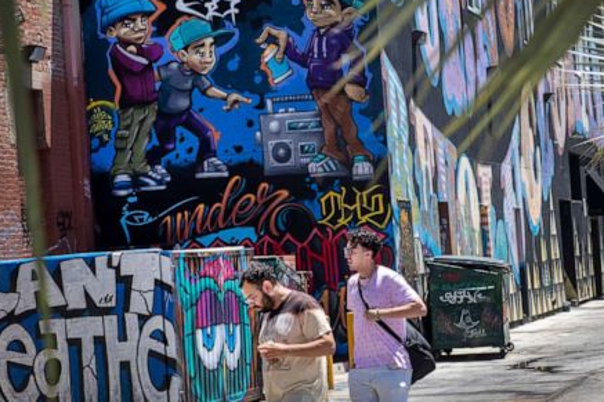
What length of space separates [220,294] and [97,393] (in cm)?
207

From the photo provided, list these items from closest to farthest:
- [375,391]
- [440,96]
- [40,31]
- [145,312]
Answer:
[375,391] < [145,312] < [40,31] < [440,96]

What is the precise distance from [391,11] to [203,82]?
23.2 metres

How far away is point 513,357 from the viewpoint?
23457mm

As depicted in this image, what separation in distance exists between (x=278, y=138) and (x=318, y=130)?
0.69 m

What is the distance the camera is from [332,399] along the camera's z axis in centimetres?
1770

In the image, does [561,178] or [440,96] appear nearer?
[440,96]

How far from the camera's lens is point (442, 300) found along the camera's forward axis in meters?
23.5

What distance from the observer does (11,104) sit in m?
1.39

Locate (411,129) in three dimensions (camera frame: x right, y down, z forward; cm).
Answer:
(196, -129, 2660)

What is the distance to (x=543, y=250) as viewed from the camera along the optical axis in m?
37.2

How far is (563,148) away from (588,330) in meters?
13.4

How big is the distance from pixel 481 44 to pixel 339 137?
32.4 ft

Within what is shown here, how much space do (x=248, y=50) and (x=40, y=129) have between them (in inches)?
150

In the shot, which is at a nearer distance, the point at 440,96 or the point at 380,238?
the point at 380,238

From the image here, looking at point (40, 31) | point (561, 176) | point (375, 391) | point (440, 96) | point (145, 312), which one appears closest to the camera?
point (375, 391)

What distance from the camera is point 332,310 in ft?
78.7

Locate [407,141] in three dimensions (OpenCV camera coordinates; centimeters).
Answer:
(185, -104, 2610)

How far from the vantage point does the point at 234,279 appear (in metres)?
18.6

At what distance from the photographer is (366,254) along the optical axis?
10.1m

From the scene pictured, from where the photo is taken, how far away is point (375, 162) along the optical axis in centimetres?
2480

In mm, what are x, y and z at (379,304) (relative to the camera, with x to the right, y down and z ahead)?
(516, 688, 9938)

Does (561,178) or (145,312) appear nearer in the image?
(145,312)
